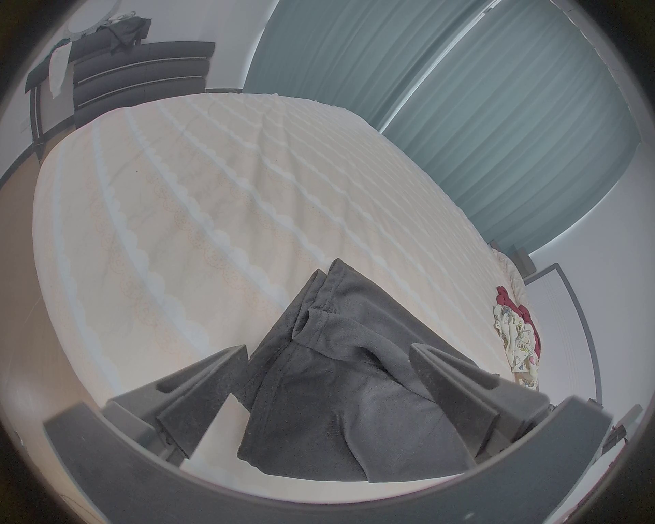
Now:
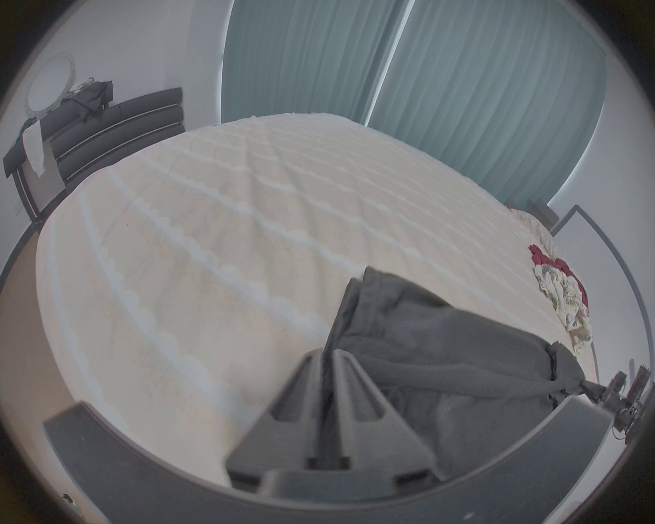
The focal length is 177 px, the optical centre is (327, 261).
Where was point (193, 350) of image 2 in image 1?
[177, 292]
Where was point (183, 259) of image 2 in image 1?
[183, 215]
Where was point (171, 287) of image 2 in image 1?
[168, 236]
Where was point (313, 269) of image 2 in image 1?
[290, 251]
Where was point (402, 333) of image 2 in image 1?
[347, 319]
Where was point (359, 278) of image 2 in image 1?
[325, 270]
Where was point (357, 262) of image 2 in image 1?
[327, 255]
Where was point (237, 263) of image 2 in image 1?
[228, 230]
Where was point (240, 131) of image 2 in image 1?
[259, 107]
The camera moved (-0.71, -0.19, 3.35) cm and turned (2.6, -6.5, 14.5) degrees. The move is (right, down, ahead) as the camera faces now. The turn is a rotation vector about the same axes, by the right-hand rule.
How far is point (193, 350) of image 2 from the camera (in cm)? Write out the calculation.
Match in image 1: (177, 292)
Lens distortion: too large to triangulate
Depth by eye ~ 9.8 cm
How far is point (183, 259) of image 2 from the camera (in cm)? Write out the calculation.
Match in image 1: (183, 215)
Lens distortion: too large to triangulate
Depth by eye ~ 13.8 cm
